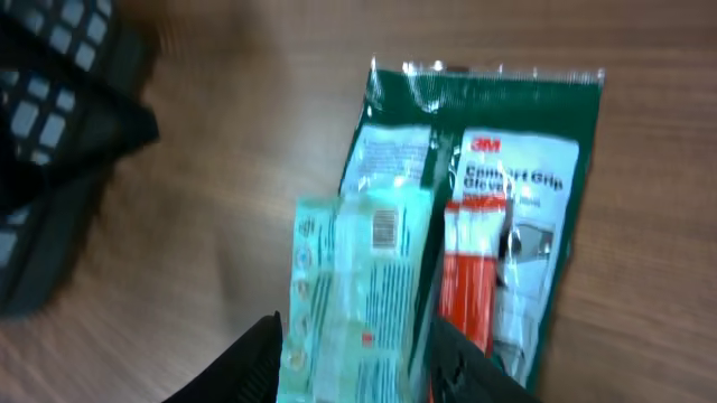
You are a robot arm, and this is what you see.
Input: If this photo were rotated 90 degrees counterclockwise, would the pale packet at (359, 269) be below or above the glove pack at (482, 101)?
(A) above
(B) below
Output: B
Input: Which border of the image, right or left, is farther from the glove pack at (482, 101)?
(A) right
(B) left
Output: B
